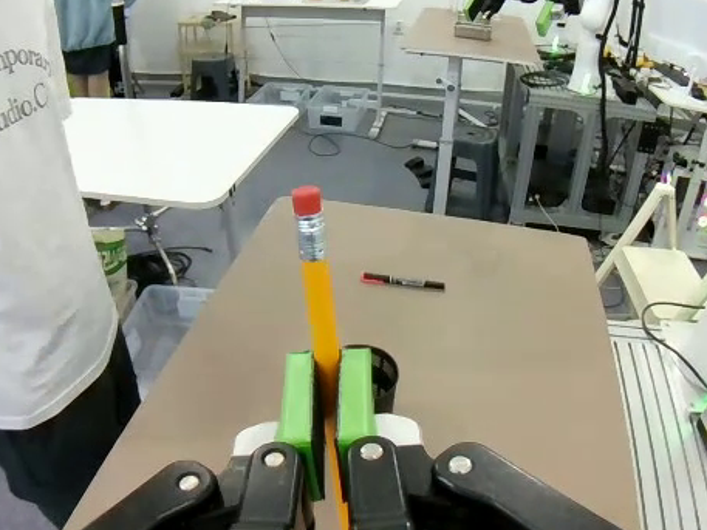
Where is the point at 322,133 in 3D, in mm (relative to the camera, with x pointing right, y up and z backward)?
(-207, 892, -3743)

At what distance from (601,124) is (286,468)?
2.525 m

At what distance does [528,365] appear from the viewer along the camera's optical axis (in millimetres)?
736

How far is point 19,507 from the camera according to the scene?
1.404 metres

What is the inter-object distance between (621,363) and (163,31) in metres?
4.658

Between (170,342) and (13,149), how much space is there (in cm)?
159.4

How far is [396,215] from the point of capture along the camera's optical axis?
104.7cm

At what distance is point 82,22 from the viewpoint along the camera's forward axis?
2.367m

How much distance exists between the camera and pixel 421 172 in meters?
3.132

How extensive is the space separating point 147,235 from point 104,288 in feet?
5.353

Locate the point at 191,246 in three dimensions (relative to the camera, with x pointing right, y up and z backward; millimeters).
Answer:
(-759, 83, -2555)

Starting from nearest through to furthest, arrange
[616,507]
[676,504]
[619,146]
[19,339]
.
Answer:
[616,507] < [19,339] < [676,504] < [619,146]

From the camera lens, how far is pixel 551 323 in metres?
0.805

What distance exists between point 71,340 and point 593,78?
7.690 feet

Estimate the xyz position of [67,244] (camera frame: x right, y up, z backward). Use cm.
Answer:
(-36.5, 2.3, -65.4)

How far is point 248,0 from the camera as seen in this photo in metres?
3.323

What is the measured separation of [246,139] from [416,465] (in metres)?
1.293

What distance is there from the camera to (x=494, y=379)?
712 millimetres

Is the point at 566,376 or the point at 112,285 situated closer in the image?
the point at 566,376

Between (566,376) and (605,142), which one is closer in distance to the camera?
(566,376)

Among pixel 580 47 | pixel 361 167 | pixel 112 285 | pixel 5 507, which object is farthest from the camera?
pixel 361 167

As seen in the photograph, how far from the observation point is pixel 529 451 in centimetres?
61.7

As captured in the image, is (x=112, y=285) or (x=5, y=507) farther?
(x=112, y=285)
